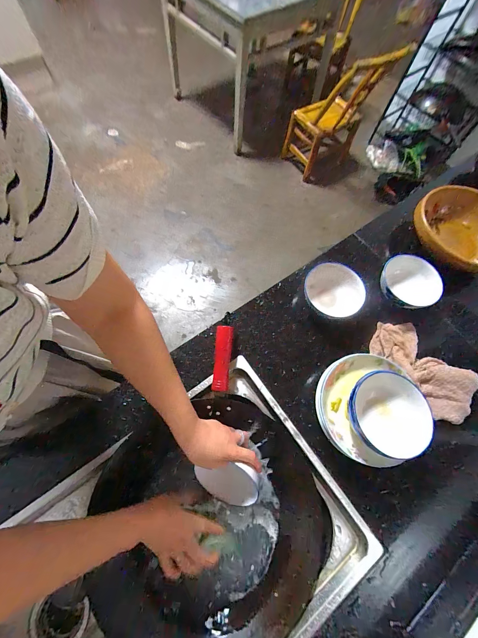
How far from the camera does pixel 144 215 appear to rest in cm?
154.0

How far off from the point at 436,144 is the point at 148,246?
1911 mm

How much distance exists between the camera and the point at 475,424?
0.513m

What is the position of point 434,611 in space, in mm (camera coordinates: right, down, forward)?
(284, 423, 373)

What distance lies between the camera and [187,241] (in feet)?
5.121

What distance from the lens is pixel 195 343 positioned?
522 millimetres

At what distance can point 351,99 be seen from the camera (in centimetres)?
132.3

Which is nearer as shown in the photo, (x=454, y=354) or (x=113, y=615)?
(x=113, y=615)

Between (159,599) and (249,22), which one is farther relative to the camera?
(249,22)

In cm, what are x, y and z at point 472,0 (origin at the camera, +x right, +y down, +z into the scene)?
(110.9, -151.6, 122.7)

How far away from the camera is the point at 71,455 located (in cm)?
44.0

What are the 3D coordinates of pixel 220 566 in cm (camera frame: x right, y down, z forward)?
(-3.1, 42.0, 43.8)

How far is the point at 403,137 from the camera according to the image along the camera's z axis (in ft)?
5.418

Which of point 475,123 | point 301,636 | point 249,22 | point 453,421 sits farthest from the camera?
point 475,123

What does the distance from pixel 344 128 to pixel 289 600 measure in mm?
2036

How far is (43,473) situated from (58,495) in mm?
44

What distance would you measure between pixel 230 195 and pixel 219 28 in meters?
0.753

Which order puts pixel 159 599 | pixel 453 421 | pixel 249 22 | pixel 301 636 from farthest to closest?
pixel 249 22, pixel 453 421, pixel 159 599, pixel 301 636

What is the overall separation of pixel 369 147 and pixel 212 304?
4.998 feet

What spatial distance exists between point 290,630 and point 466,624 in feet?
0.787

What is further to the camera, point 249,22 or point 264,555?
point 249,22

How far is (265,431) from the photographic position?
0.484 metres

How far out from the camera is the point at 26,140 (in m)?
0.169
